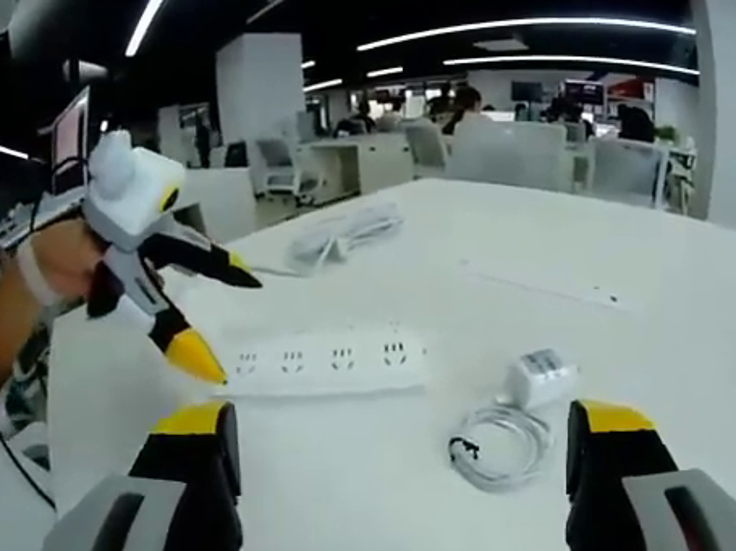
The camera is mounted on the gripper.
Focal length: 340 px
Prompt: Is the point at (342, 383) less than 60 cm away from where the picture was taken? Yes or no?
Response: Yes

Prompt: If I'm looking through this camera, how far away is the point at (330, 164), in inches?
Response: 136.3

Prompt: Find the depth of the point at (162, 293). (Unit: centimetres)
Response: 22.7

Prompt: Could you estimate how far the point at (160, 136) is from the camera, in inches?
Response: 163.6

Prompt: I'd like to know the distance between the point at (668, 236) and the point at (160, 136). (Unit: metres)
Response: 5.612

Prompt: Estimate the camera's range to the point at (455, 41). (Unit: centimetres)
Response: 410.2

